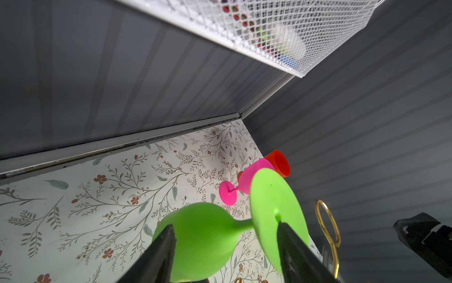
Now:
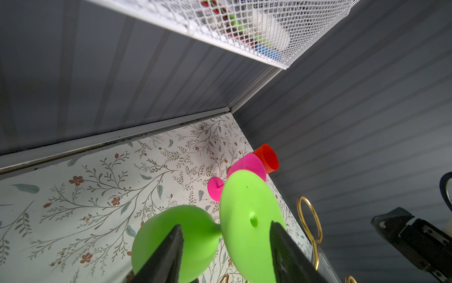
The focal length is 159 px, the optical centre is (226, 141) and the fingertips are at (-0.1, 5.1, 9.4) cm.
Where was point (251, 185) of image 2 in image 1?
[275, 183]
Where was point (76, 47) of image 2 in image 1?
[114, 55]
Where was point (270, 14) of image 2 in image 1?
[288, 25]
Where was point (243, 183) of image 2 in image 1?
[267, 181]
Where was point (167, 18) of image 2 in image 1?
[211, 29]
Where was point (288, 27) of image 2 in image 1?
[304, 38]
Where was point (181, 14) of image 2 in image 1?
[222, 26]
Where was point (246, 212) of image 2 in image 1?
[271, 208]
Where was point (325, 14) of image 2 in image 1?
[339, 25]
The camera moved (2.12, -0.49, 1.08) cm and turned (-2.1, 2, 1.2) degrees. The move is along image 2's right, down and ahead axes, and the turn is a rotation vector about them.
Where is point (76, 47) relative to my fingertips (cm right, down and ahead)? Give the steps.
Same point in image 1: (114, 55)
Lens distortion: small
Without the rotation = (114, 55) rotated by (2.1, -2, -1.2) degrees = (101, 47)
Parallax in x = 101 − 76 = 25 px
Pixels from centre = 101 − 226 = -125 px
Depth = (focal length × move right − pixels from centre × move ahead) / parallax = (159 × 2.12 − (-125) × 1.08) / 25 = (337.08 − (-135)) / 25 = 472.08 / 25 = 18.9 cm
Right of the camera ≈ -17.9 cm
Down from the camera ≈ -10.5 cm
From the fingertips = (right, down, depth) − fingertips = (-17.9, -10.5, 18.9) − (-0.1, 5.1, 9.4) = (-17.8, -15.6, 9.5) cm
Would closing now pinch that exact spot? no
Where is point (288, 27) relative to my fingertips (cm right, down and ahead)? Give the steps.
Same point in image 1: (304, 38)
Lens distortion: small
Without the rotation = (304, 38) rotated by (2.1, -2, -1.2) degrees = (297, 30)
Parallax in x = 297 − 288 = 9 px, too small to triangulate
Depth ≈ 23.1 cm
Right of the camera ≈ 9.1 cm
Down from the camera ≈ -15.6 cm
From the fingertips = (right, down, depth) − fingertips = (9.1, -15.6, 23.1) − (-0.1, 5.1, 9.4) = (9.2, -20.7, 13.7) cm
Would closing now pinch that exact spot? no
